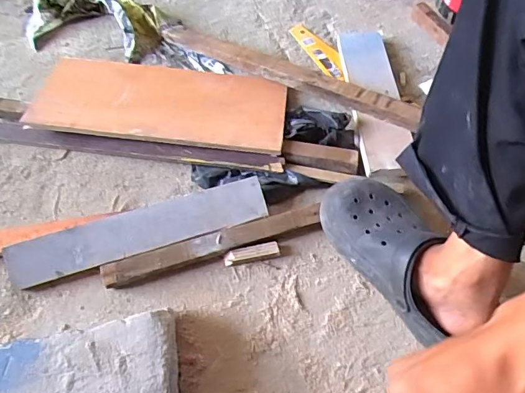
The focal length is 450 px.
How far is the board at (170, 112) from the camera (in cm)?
73.2
